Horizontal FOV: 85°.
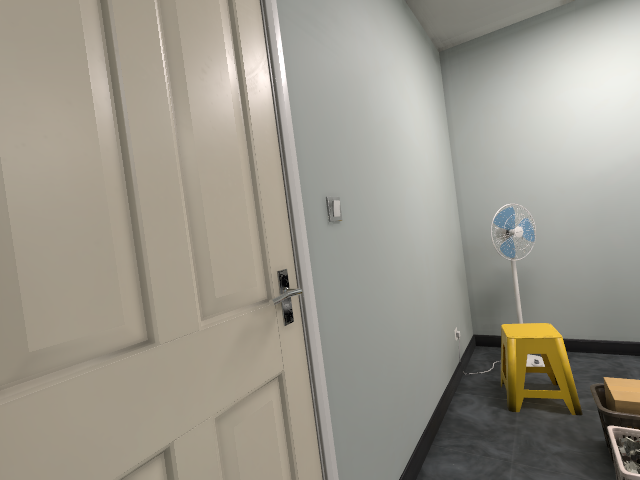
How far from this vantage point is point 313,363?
101.2 centimetres

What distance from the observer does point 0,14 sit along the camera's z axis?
0.49 metres

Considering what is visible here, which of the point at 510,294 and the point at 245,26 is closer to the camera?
the point at 245,26

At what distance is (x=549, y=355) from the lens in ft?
6.42

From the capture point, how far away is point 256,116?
0.93 meters

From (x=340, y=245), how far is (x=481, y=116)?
235.0 centimetres

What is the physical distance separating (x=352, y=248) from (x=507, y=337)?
1340mm

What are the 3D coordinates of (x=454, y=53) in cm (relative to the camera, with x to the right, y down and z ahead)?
(114.9, -159.4, 297.6)

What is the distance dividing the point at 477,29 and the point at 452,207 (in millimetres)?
1407

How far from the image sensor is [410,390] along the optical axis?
1.67 m

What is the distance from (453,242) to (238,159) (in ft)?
7.60

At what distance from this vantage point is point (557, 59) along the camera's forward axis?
260.5 cm

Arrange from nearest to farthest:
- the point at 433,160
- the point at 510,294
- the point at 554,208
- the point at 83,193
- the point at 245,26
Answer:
the point at 83,193
the point at 245,26
the point at 433,160
the point at 554,208
the point at 510,294

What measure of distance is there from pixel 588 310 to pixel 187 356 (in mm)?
3026

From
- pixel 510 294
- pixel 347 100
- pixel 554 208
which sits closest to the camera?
pixel 347 100

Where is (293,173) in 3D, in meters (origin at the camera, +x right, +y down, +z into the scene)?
(-0.077, -0.194, 1.016)

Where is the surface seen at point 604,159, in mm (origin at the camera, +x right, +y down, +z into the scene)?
(2051, -580, 2510)

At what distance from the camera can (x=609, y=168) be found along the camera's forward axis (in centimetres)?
250.0

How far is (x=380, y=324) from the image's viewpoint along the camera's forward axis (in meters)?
1.46

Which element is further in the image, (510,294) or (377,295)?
(510,294)

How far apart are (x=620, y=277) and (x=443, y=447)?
1.89m

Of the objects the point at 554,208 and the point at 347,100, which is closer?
the point at 347,100

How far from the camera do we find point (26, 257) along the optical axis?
0.49m
